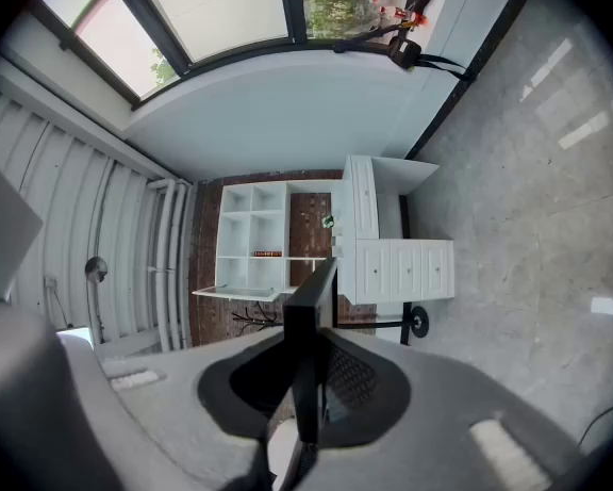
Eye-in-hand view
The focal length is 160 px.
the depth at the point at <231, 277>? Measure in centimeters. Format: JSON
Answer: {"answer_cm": 167}
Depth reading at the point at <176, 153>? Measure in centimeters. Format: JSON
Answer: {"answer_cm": 135}
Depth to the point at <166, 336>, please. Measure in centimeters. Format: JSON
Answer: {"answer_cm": 127}
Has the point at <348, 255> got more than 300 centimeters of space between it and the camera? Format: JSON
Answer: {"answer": false}
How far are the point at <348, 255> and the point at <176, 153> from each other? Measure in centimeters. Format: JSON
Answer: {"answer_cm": 207}
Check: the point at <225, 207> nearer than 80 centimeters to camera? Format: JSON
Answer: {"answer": false}
